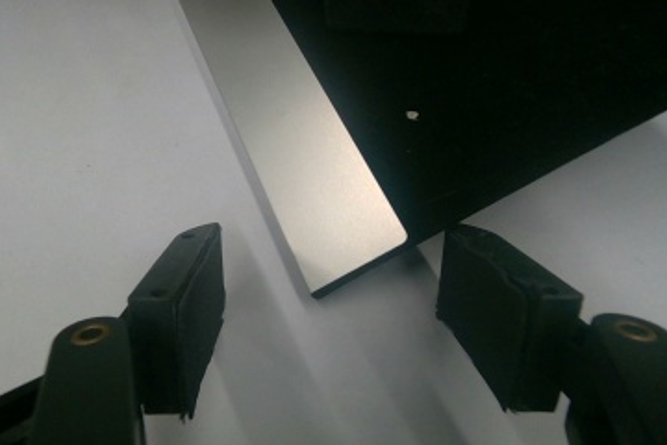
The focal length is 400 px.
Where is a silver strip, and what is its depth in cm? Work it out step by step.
Pixel: (339, 225)
Edges: (245, 147), (331, 104)
Size in pixels = √((331 − 245)² + (147 − 104)²) = 96 px
Real size ≈ 3.0 cm
Depth = focal length × real size ÷ size in pixels = 400 × 3.0 ÷ 96 = 12.5 cm
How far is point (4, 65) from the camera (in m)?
0.14
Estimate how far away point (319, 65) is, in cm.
13.1
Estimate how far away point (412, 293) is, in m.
0.11
